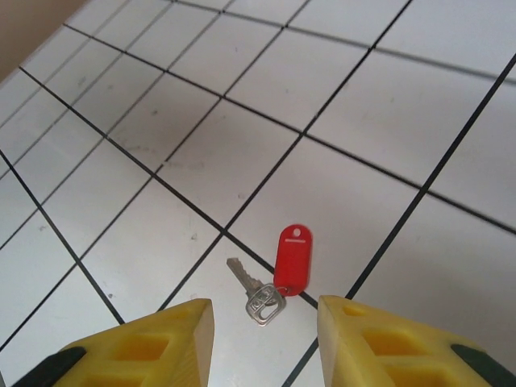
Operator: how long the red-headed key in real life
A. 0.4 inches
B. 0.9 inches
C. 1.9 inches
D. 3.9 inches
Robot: C
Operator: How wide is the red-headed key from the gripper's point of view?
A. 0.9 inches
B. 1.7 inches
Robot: A
